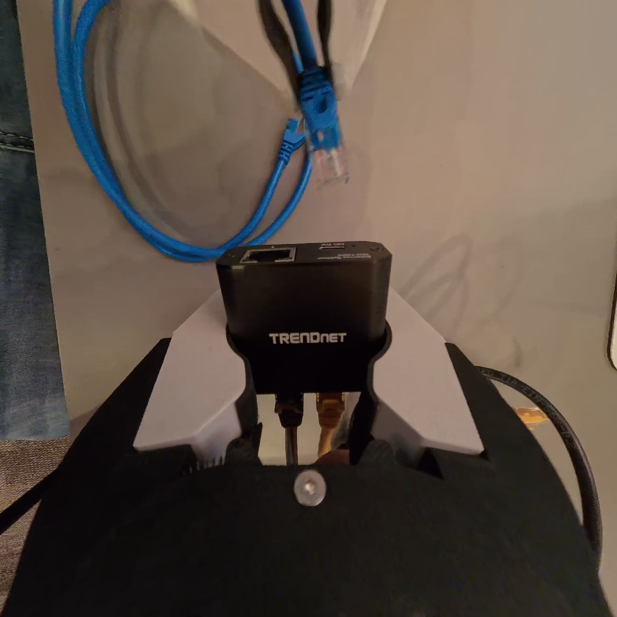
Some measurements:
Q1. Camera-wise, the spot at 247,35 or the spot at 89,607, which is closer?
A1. The spot at 89,607

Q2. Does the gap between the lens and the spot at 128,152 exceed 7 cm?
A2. Yep

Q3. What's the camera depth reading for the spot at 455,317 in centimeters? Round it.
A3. 22 cm

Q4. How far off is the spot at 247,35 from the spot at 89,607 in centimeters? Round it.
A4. 12 cm

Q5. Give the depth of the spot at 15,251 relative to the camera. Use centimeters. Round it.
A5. 19 cm

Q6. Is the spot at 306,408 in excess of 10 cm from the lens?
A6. Yep

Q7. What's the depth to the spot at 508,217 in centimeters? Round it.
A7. 22 cm

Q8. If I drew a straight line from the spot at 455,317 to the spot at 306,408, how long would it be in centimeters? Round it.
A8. 14 cm

